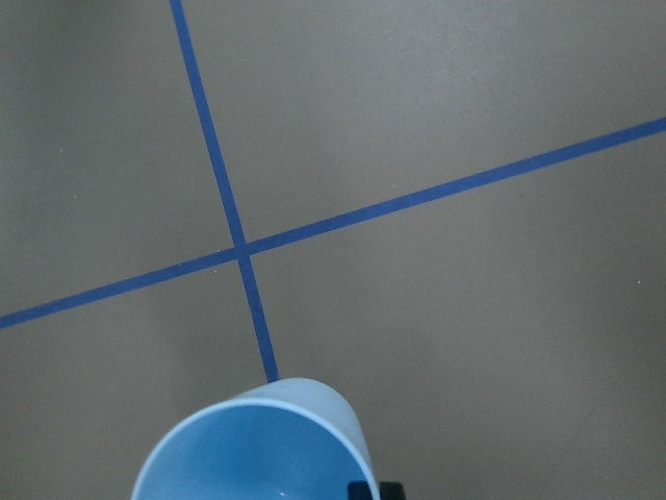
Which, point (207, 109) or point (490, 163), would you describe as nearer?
point (490, 163)

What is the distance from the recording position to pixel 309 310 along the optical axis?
1.204 ft

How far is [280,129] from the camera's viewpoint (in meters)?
0.387

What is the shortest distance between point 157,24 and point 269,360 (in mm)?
300

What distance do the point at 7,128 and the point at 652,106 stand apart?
1.723 feet

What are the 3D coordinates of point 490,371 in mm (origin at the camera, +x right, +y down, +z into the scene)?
(113, 88, 345)

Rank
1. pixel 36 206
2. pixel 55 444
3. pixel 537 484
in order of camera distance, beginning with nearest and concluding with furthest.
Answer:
pixel 537 484 → pixel 55 444 → pixel 36 206

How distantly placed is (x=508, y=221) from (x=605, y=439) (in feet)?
0.539

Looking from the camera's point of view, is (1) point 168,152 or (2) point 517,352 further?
(1) point 168,152

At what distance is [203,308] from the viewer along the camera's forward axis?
1.241 feet

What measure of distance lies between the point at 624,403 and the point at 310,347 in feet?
0.734

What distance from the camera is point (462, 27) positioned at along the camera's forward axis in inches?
14.81

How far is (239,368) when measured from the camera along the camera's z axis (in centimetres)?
36.9

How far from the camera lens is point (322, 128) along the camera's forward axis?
1.253 ft

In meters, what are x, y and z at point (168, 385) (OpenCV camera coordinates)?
(-0.129, 0.108, 0.375)

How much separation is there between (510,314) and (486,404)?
0.067 meters

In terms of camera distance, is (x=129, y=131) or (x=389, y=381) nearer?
(x=389, y=381)

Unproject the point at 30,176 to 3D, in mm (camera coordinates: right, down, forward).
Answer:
(-260, -62, 412)

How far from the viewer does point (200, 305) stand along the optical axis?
37.9cm

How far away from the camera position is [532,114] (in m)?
0.361

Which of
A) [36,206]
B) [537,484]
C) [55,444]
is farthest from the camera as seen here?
[36,206]

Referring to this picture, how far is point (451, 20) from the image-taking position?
1.241 ft

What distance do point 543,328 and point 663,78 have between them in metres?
0.205
